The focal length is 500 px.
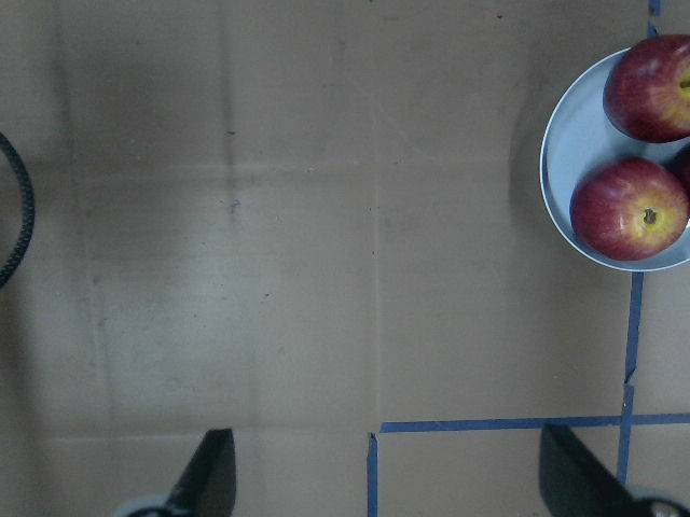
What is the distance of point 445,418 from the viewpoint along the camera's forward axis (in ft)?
1.53

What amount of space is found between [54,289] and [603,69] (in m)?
0.49

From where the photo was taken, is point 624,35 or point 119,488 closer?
point 624,35

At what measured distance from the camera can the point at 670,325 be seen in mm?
455

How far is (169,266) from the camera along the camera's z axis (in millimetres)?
436

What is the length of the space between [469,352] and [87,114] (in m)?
0.39

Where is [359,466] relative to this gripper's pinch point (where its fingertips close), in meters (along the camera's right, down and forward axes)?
(0.000, 0.138, 0.312)

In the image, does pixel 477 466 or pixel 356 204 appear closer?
pixel 356 204

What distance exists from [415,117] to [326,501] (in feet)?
1.19

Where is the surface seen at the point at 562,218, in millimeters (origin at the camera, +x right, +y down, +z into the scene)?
(182, -36, 421)

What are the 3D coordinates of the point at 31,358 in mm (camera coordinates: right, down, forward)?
(-282, 88, 447)

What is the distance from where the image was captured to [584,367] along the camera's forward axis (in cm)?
46.0

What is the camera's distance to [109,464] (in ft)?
1.53

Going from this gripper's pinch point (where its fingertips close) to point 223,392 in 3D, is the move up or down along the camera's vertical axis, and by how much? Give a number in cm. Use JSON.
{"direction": "down", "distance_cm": 6.3}

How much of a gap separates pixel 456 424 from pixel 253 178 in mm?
291

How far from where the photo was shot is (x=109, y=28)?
15.80 inches

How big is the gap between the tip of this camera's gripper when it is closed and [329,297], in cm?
28.5

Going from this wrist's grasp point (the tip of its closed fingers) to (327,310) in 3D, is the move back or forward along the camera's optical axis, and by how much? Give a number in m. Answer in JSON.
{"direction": "forward", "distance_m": 0.285}

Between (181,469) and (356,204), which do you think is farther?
(181,469)

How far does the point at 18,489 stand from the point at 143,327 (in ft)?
0.67

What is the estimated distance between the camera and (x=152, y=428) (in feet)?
1.51

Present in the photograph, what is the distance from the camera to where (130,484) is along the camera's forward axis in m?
0.47

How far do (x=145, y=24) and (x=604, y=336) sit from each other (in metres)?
0.48

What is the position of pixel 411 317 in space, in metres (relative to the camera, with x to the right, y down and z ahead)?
(0.058, 0.051, 0.448)

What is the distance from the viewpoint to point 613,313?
1.482 feet
